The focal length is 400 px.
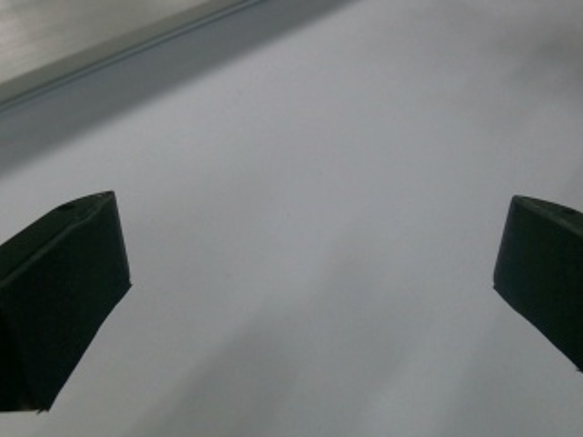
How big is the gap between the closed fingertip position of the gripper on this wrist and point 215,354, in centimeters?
6.7

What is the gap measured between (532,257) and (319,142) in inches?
5.78

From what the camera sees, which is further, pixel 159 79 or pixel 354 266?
pixel 159 79

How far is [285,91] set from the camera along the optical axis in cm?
23.9

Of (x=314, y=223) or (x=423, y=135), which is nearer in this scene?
(x=314, y=223)

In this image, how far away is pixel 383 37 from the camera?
0.945 feet

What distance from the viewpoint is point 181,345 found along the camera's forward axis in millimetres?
143

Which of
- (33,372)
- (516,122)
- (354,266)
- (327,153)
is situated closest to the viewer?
(33,372)

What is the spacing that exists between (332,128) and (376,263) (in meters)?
0.088

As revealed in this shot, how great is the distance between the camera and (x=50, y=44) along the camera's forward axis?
0.223 meters

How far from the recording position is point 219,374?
13.9 centimetres

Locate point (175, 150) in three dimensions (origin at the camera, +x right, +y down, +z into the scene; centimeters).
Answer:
(-6.0, -3.5, 20.2)

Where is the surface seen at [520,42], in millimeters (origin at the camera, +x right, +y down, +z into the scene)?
(174, -134, 301)

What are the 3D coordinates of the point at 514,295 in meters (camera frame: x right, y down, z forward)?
(0.048, 0.017, 0.086)

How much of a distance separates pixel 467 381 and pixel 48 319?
140mm

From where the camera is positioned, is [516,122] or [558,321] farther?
[516,122]

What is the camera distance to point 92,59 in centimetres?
22.5

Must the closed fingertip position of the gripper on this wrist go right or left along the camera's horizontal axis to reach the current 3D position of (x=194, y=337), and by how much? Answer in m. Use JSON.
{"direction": "left", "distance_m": 0.044}

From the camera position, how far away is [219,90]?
0.235m

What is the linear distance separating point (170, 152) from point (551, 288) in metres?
0.174

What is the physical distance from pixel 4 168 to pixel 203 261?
110 mm

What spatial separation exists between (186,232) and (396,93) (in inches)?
6.25

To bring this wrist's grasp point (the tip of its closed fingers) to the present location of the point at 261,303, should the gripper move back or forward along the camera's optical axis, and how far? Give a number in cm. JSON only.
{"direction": "forward", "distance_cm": 4.5}

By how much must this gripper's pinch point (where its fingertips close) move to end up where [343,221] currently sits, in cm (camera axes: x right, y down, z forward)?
(1.6, -0.1, 7.3)

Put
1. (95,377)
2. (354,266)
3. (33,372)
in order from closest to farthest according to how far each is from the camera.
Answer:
(33,372) < (95,377) < (354,266)

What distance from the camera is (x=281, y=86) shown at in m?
0.242

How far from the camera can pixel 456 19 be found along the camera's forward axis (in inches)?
12.40
